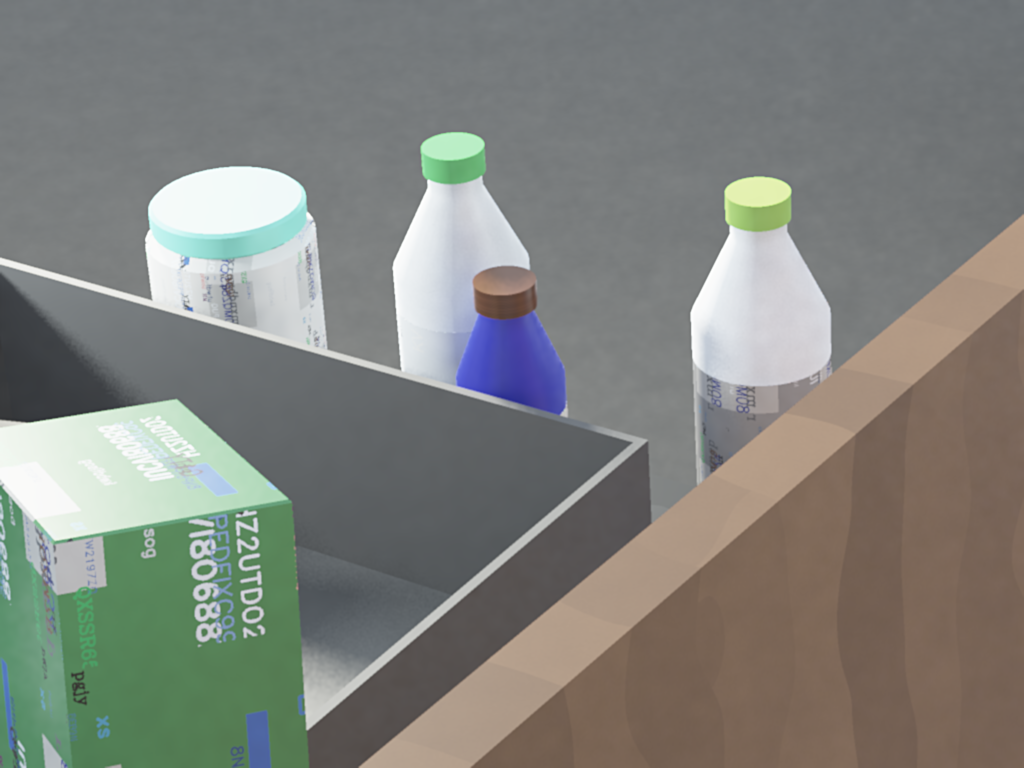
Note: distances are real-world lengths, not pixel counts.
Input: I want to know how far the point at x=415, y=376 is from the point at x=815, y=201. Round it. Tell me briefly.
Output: Estimated: 2.3m.
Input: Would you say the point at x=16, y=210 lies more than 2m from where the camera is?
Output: Yes
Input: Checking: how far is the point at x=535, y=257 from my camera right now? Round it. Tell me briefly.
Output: The point at x=535, y=257 sits about 3.7m away.
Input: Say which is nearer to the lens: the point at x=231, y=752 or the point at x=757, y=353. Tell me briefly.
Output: The point at x=231, y=752, I think.
